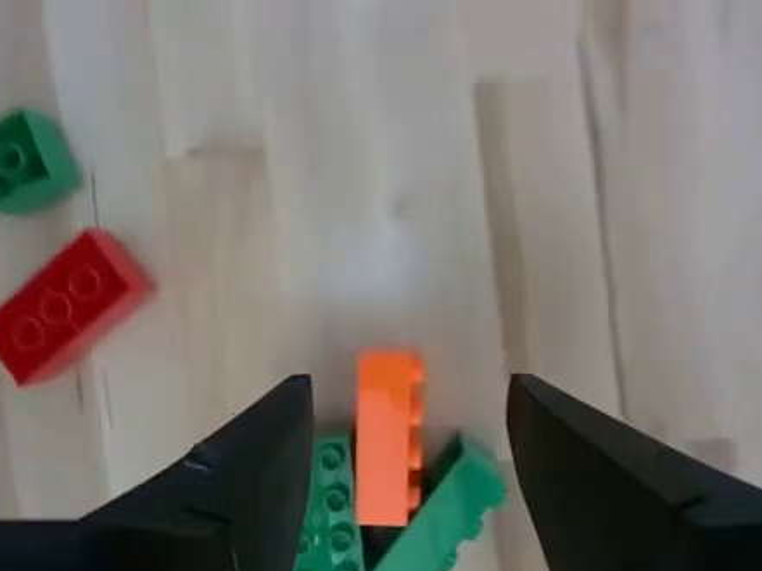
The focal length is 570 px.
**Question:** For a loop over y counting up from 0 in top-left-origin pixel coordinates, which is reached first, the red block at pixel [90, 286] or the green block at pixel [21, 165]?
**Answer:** the green block

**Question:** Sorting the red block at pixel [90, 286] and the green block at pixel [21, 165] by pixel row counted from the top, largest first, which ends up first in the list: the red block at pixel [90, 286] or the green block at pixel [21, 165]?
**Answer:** the red block

